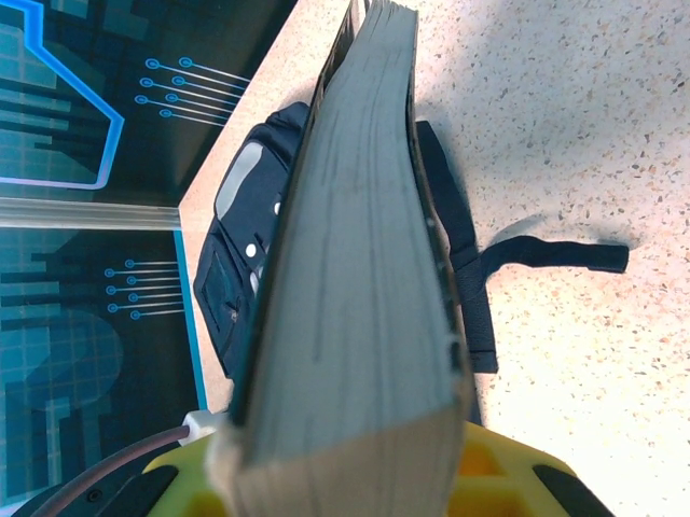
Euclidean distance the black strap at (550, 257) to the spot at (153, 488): 24.6 cm
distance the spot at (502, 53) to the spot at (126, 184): 74.9 cm
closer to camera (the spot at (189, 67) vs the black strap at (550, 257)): The black strap at (550, 257)
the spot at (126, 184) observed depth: 81.5 cm
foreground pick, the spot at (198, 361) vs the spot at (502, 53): The spot at (502, 53)
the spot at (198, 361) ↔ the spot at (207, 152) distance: 40.8 cm
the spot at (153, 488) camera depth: 5.8 cm
